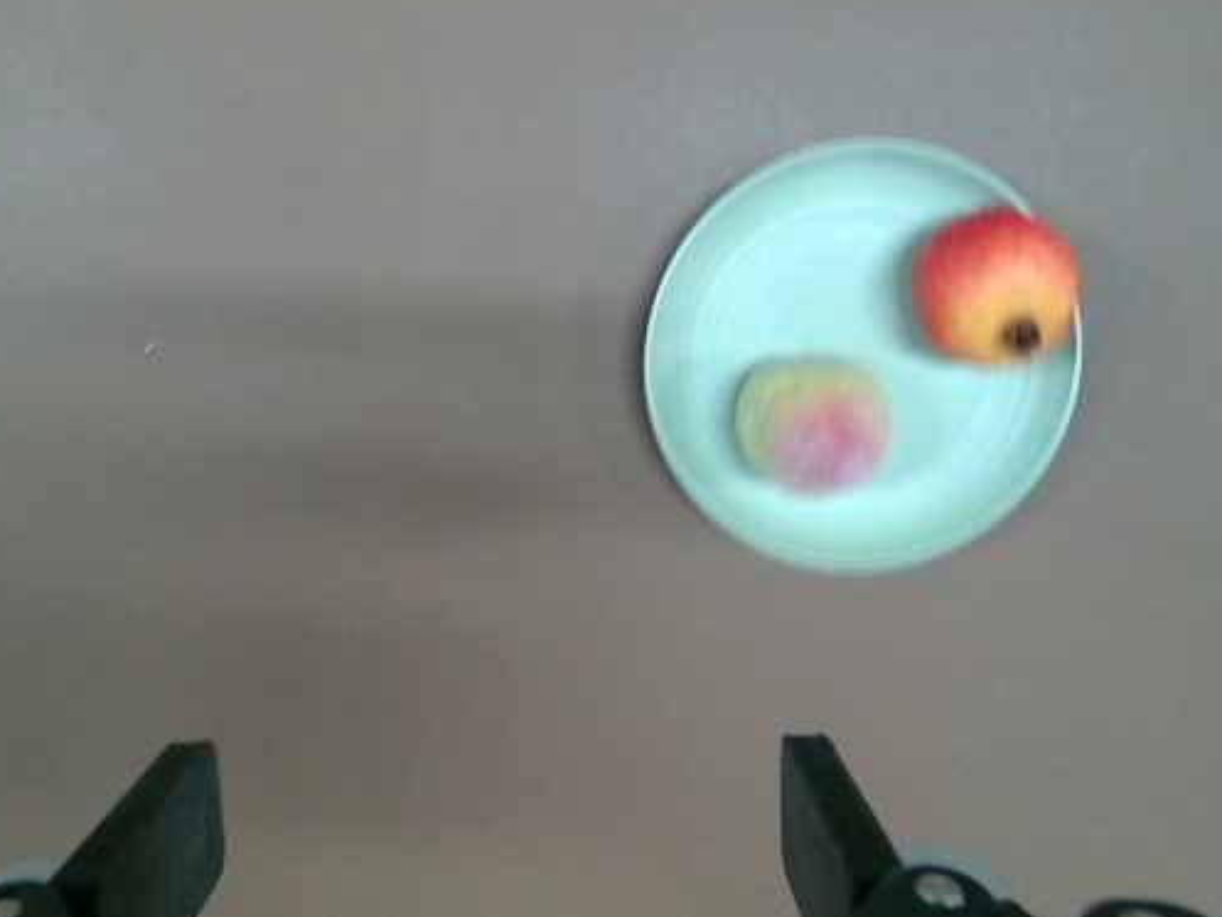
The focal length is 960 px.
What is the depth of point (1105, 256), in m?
0.496
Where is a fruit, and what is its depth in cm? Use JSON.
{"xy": [997, 269], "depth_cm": 43.4}
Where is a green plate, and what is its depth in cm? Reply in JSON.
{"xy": [790, 269], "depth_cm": 50.9}
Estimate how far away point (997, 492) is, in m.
0.508
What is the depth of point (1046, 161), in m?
0.490
